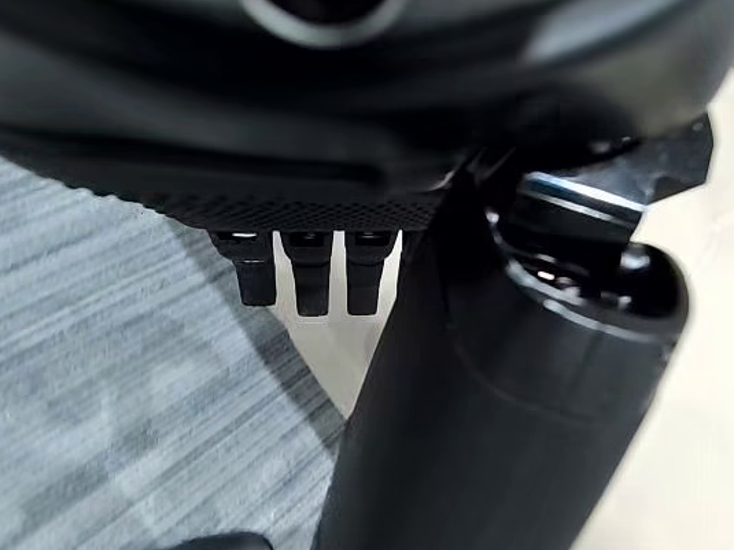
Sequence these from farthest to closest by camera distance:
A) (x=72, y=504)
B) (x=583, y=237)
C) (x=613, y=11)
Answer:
(x=72, y=504) → (x=583, y=237) → (x=613, y=11)

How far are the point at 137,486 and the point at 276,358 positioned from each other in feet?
0.731

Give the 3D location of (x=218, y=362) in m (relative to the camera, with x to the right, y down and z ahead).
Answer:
(-0.204, 0.121, 0.570)

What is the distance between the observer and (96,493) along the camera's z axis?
1.626 ft

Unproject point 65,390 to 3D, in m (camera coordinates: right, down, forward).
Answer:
(-0.379, 0.144, 0.517)

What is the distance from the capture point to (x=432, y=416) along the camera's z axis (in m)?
0.073

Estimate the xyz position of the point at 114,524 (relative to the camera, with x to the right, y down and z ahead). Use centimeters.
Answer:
(-30.1, 29.8, 49.3)

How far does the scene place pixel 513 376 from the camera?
6.3 centimetres

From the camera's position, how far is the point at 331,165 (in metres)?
0.061

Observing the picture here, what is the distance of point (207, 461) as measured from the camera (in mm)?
536

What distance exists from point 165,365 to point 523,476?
0.573 meters

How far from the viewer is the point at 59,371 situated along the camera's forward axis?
0.521 meters

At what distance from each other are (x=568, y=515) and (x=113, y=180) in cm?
9.2

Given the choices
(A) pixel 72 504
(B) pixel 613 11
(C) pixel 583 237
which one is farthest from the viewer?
(A) pixel 72 504

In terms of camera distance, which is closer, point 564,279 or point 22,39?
point 22,39

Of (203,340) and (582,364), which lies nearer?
(582,364)

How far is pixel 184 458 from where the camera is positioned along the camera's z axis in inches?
20.87

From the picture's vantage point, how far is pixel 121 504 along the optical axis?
49.9 centimetres

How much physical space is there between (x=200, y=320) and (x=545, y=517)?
0.571 m

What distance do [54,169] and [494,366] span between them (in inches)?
2.85

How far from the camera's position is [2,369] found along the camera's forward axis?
0.508 metres

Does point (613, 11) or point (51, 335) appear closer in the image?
point (613, 11)

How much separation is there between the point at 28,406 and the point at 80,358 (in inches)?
3.01
